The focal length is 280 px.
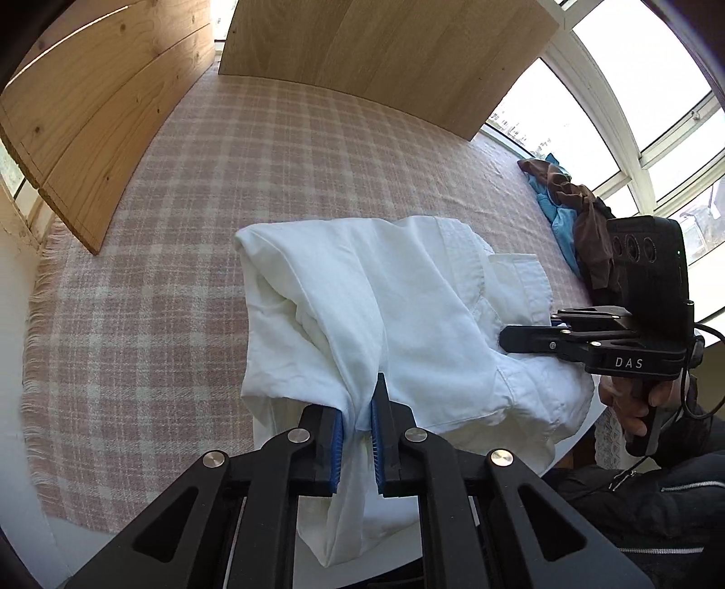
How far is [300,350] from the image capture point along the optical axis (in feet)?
0.351

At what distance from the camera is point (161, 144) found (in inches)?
8.28

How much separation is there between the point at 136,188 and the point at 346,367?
261mm

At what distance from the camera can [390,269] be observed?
14.2 centimetres

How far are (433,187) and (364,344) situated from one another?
0.325 metres

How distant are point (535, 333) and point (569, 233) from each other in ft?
1.890

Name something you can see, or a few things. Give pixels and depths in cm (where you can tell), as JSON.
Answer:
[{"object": "pink checked blanket", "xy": [190, 190], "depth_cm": 21.2}, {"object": "windows", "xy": [634, 113]}, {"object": "white garment", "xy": [363, 313], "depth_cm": 11.8}]

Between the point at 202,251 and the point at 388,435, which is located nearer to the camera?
the point at 388,435

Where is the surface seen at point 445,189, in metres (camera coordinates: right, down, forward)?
(0.129, -0.170, 0.369)

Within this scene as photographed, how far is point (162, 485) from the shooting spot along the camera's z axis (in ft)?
0.414

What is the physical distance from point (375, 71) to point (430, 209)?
308 mm

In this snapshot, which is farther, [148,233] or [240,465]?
[148,233]

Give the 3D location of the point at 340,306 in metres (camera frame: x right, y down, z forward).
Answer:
(-0.007, 0.001, 0.113)

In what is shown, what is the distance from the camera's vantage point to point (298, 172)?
0.269 metres

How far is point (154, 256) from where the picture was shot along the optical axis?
0.593 ft

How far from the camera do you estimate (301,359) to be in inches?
4.11

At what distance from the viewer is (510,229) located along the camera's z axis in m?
0.418

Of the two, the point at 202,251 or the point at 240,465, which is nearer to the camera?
the point at 240,465
